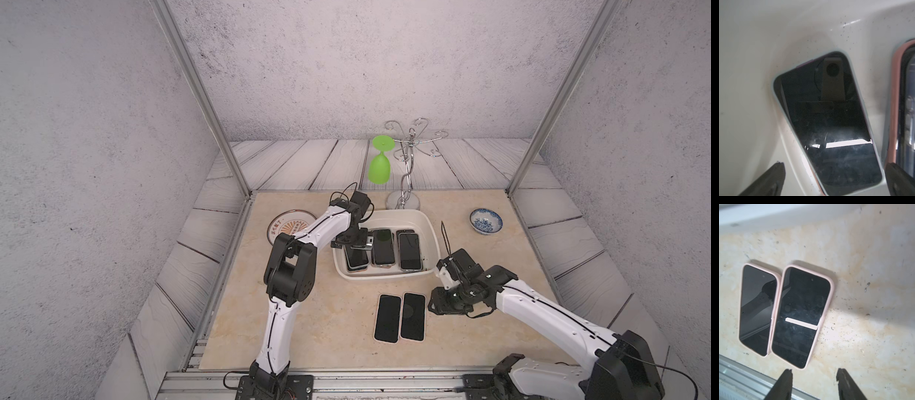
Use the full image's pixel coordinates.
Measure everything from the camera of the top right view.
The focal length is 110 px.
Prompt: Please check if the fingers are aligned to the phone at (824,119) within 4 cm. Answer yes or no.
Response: yes

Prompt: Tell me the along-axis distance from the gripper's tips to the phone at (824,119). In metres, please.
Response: 0.037 m

